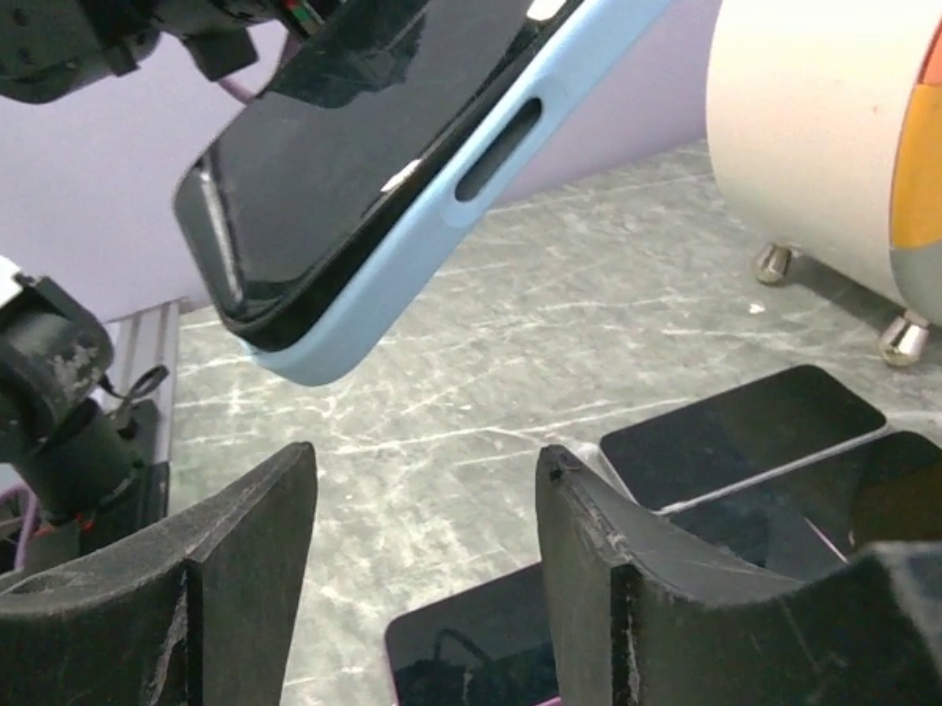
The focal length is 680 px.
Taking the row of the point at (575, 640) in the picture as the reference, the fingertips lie above it.
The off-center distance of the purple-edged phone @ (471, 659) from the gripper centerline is 14 millimeters right.
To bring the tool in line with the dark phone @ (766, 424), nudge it right.
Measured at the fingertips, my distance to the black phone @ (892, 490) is 287 millimeters.
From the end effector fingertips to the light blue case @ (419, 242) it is 58 millimeters.
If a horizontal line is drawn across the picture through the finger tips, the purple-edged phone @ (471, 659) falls below it.
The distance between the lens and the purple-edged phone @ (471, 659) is 308 millimeters.
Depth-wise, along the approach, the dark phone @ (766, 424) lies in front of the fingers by 145 millimeters.
